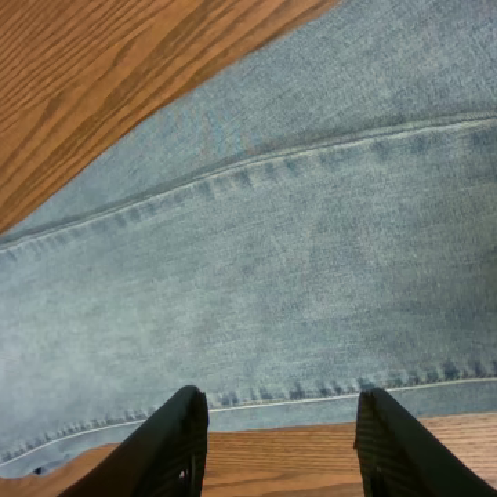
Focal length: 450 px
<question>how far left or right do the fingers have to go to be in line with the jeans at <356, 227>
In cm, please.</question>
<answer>Right by 3.7cm.</answer>
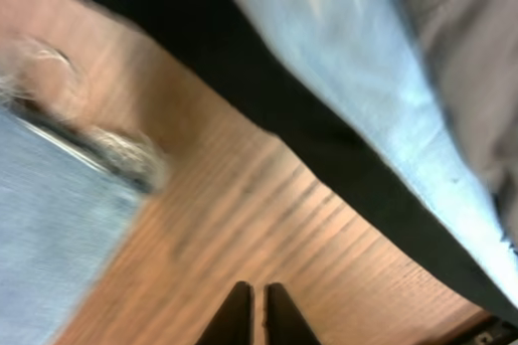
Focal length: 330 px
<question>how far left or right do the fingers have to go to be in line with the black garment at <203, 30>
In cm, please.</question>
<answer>Left by 1.7cm.</answer>
